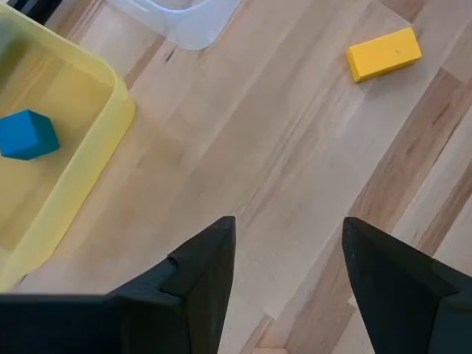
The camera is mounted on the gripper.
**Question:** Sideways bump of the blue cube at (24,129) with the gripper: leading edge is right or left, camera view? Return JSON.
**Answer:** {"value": "left"}

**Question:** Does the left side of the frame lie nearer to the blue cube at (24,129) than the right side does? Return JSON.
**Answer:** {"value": "yes"}

